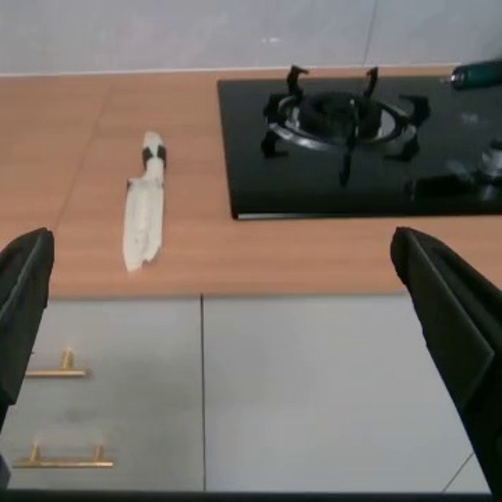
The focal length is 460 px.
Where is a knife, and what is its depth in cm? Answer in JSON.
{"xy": [145, 215], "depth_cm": 48.1}
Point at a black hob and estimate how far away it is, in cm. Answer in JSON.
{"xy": [403, 126], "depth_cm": 63.8}
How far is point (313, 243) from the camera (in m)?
0.46
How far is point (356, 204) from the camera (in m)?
0.51
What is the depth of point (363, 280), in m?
0.43
